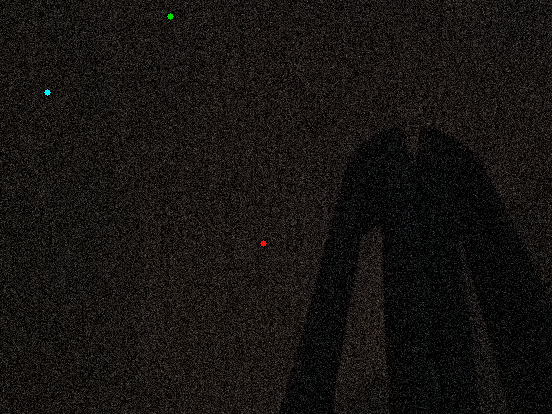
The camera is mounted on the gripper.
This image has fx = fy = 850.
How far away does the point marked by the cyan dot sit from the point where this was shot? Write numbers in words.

Nineteen inches.

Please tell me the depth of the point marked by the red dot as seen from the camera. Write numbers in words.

Twenty inches.

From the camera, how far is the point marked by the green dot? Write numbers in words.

Eighteen inches.

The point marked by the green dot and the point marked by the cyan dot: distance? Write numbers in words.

Three inches.

